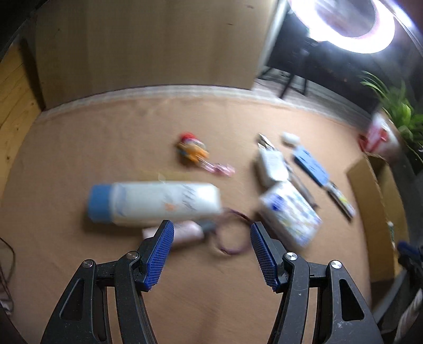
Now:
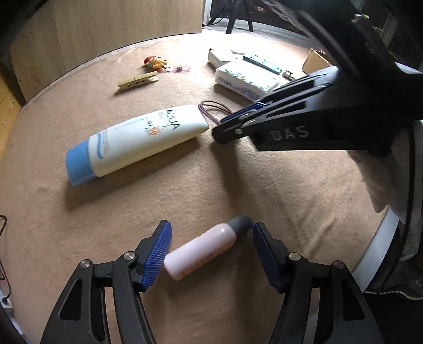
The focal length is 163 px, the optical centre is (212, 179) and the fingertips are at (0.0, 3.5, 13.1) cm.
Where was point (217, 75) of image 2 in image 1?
[261, 207]
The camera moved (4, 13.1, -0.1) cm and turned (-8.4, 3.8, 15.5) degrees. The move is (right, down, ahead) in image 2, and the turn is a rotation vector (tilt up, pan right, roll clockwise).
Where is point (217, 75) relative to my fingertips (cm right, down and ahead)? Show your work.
Match in image 1: (261, 207)
Lens distortion: too large to triangulate
Depth by eye ≈ 18.5 cm
Right of the camera ≈ 0.8 cm
Down from the camera ≈ -13.9 cm
From the fingertips = (right, down, depth) − fingertips = (0.8, -13.9, 18.5) − (0.0, 3.5, 13.1) = (0.8, -17.4, 5.4) cm
Between the fingers? no
